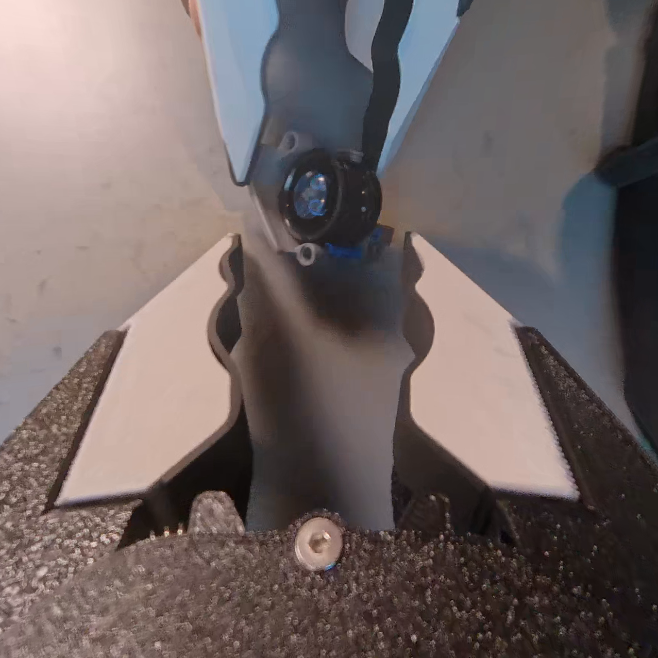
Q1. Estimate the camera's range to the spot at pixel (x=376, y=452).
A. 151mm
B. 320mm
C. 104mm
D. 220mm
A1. A

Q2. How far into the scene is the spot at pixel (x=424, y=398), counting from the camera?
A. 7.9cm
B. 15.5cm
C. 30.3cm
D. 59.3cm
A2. A

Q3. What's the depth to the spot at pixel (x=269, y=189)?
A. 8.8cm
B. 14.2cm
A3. B

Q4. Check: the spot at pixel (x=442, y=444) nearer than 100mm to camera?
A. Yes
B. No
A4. A

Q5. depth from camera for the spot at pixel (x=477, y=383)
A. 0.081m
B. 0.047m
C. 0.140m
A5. A

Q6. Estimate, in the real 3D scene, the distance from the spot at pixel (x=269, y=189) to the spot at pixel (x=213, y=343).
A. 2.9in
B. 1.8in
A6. A

